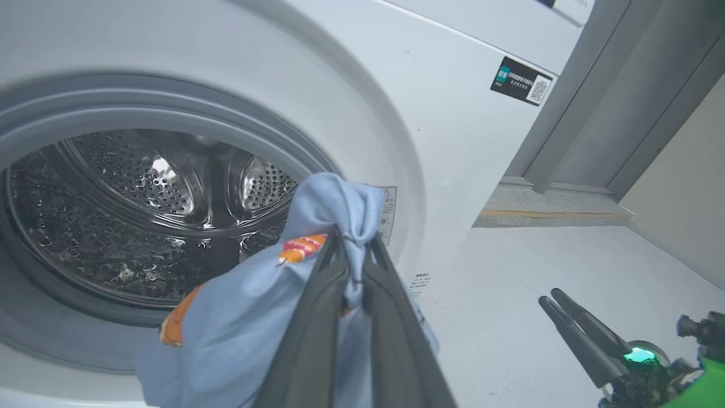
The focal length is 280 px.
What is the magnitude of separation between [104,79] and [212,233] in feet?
1.805

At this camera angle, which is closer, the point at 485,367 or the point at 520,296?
the point at 485,367

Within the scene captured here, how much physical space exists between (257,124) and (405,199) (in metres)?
0.144

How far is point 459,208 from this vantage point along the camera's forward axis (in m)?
0.280

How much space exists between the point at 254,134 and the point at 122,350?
313 millimetres

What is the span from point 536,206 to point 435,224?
186.8cm

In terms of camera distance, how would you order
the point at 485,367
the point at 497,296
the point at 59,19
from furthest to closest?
the point at 497,296 → the point at 485,367 → the point at 59,19

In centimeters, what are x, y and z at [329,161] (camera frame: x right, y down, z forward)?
(-2.2, -2.8, 21.3)

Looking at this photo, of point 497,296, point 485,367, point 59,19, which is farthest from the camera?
point 497,296

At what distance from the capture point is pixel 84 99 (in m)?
0.141

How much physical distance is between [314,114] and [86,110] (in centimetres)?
12.6

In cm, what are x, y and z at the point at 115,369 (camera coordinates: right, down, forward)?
(-26.1, 18.4, 28.5)

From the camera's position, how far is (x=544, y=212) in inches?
69.72

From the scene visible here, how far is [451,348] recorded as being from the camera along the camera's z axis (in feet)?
2.713

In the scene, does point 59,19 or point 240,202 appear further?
point 240,202

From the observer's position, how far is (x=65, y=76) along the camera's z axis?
0.441ft

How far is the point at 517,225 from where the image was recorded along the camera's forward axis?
5.602 ft

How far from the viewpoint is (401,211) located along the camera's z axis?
0.882 ft

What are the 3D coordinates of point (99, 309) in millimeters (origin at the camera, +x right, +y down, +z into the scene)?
(-298, 127, 307)

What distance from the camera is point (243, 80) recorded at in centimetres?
16.3

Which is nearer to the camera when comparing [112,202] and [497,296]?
[112,202]

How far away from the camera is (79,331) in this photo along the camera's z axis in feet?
0.886

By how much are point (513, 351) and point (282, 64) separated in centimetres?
108.2
